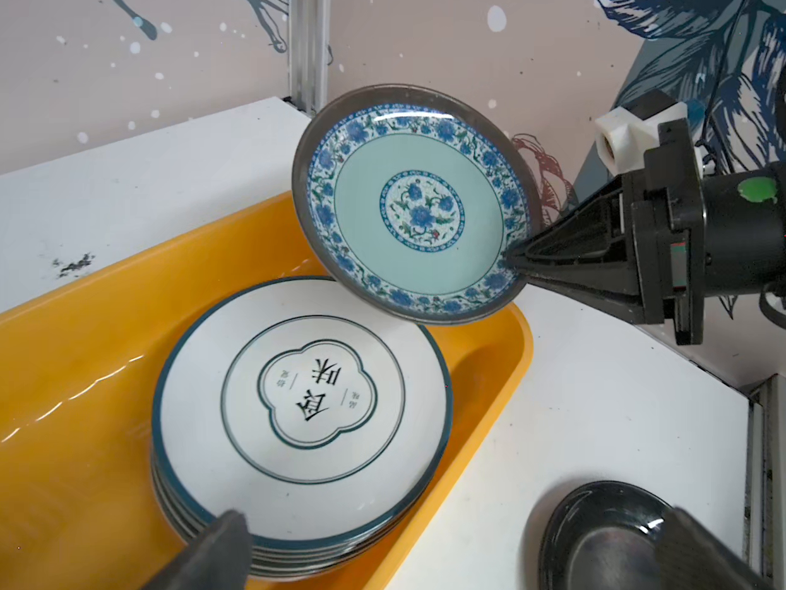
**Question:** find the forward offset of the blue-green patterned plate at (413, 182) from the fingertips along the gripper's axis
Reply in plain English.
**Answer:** Close to 0.204 meters.

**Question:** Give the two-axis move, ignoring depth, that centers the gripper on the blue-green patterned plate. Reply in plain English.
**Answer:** Just 0.023 meters left and 0.022 meters up.

